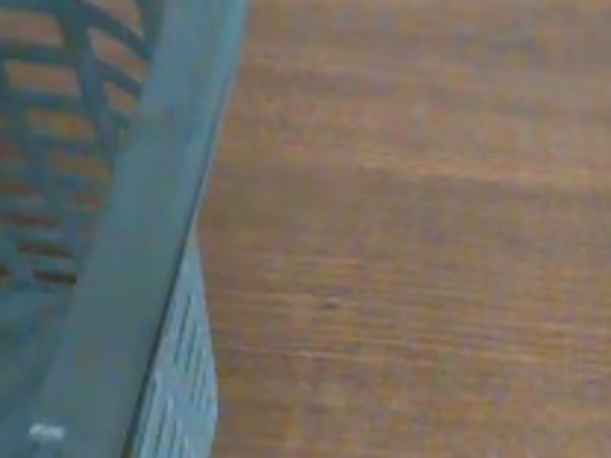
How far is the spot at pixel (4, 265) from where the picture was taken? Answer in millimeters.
458 mm
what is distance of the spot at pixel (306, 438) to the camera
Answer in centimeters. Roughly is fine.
44 cm
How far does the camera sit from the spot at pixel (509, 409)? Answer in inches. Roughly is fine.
17 in
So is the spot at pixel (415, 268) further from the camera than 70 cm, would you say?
No
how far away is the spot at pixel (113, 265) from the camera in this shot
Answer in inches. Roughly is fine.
7 in
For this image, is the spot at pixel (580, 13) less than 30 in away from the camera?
Yes
